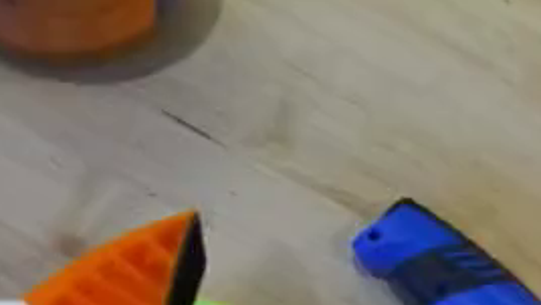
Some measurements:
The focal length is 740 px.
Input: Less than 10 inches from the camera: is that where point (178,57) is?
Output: nope
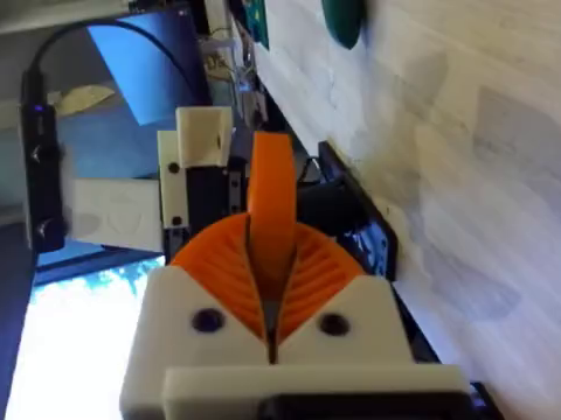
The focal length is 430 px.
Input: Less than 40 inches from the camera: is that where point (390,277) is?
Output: yep
